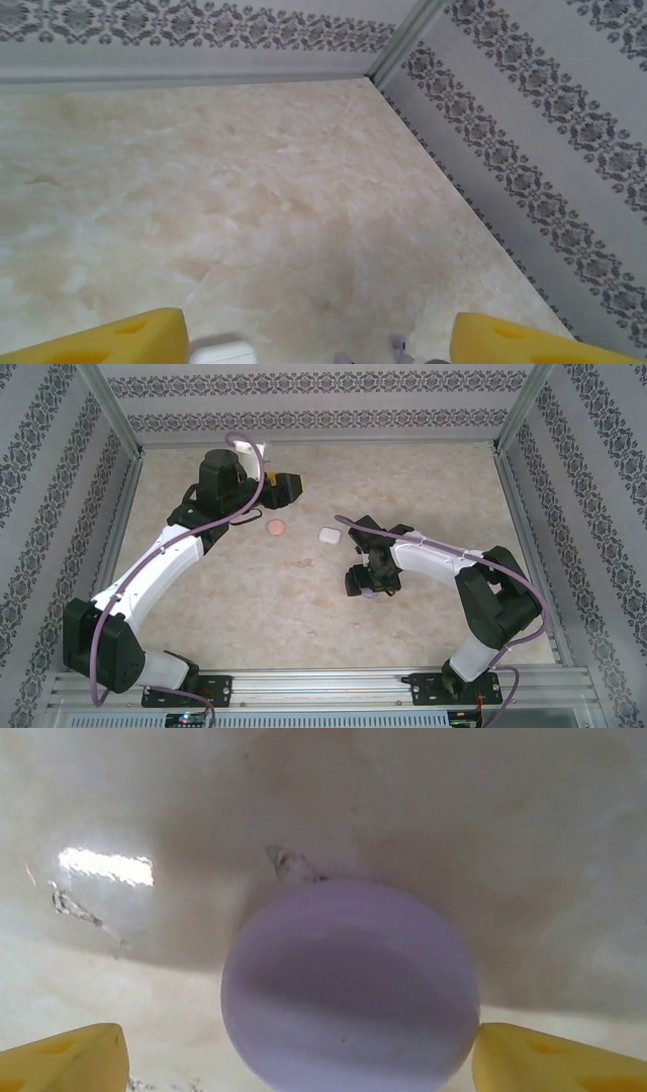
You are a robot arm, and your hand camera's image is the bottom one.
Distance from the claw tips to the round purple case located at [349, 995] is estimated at 2 cm.
